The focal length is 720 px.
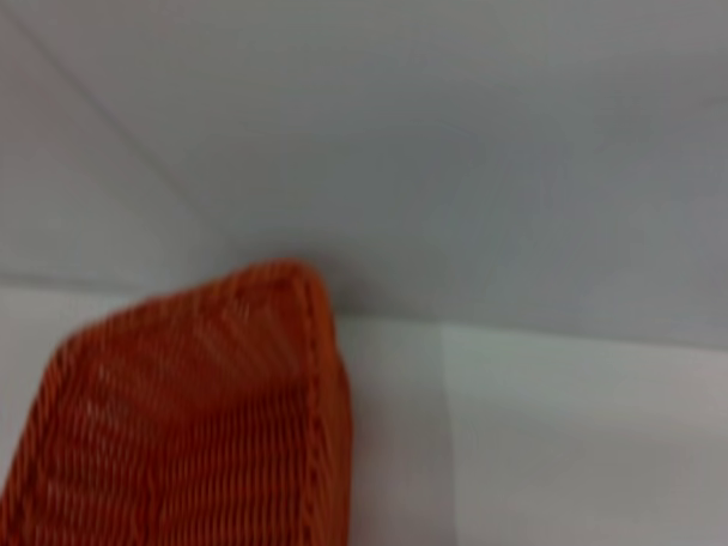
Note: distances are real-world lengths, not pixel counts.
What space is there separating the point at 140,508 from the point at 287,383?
0.391ft

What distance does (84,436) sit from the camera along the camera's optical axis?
454mm

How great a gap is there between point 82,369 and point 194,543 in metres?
0.129

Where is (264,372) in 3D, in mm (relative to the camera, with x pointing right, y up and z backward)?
(-65, -65, -473)

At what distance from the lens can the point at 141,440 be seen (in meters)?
0.485

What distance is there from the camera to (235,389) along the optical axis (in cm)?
48.0

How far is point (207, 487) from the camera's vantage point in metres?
0.457

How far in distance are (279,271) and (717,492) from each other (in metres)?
0.256

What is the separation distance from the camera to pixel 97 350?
18.29 inches

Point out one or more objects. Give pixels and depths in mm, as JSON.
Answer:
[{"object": "orange basket", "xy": [183, 431], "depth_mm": 492}]

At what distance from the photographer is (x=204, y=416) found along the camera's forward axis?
49.1 centimetres

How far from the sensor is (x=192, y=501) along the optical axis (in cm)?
45.5

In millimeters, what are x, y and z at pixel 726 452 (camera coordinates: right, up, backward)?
(182, -90, -365)

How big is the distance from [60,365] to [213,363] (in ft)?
0.306

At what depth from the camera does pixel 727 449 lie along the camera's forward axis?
366 millimetres
